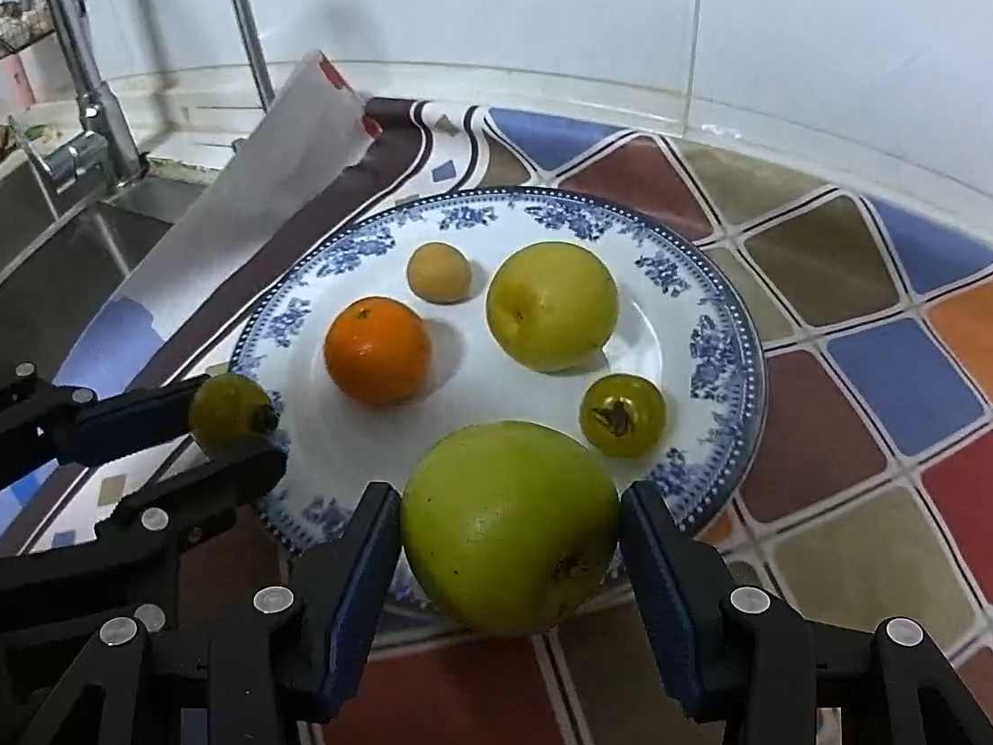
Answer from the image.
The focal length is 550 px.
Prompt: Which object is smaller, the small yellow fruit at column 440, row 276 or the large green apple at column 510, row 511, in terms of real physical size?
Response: the small yellow fruit

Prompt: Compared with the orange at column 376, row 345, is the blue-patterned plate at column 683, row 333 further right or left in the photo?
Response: right

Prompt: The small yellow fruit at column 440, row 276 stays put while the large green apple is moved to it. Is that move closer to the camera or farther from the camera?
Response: farther

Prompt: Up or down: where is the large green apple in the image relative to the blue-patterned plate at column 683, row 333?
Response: down

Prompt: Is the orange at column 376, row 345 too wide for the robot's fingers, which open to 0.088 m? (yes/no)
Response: no

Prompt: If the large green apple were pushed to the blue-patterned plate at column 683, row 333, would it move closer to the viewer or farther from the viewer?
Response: farther

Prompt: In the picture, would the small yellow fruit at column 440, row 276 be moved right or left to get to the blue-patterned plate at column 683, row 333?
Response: right

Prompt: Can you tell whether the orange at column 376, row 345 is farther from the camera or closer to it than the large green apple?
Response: farther

